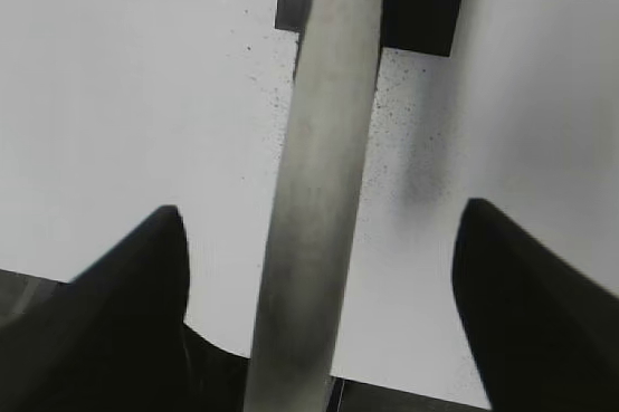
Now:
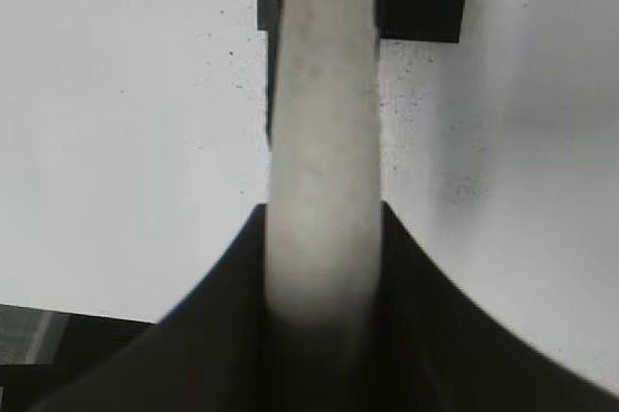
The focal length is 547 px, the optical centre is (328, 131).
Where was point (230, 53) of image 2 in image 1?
[248, 48]
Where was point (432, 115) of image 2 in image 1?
[423, 120]
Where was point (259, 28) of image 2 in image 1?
[276, 27]
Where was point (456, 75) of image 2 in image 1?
[446, 85]
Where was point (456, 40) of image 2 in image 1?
[448, 54]
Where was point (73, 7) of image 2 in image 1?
out of view
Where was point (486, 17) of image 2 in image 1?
[476, 36]
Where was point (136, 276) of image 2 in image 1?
hidden
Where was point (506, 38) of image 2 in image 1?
[492, 56]
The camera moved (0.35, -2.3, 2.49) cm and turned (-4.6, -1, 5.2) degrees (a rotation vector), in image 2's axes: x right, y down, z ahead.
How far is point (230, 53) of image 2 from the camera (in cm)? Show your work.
Same point in image 1: (248, 48)
Lens distortion: small
With the camera's turn undone = (248, 48) rotated by (4.6, 1, -5.2) degrees = (247, 10)
Disparity in y = 10 - 53 = -43 px
Pixels from centre = 10 - 131 = -121 px
Depth = (focal length * move down - pixels from centre * move ahead) / disparity = (547 * (-2.3) - (-121) * 2.49) / (-43) = (-1258.1 - (-301.29)) / (-43) = -956.81 / (-43) = 22.3 cm
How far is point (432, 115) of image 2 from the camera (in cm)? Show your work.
Same point in image 1: (423, 120)
Lens distortion: small
With the camera's turn undone = (423, 120) rotated by (4.6, 1, -5.2) degrees = (430, 67)
Disparity in y = 67 - 115 = -48 px
Pixels from centre = 67 - 131 = -64 px
Depth = (focal length * move down - pixels from centre * move ahead) / disparity = (547 * (-2.3) - (-64) * 2.49) / (-48) = (-1258.1 - (-159.36)) / (-48) = -1098.74 / (-48) = 22.9 cm
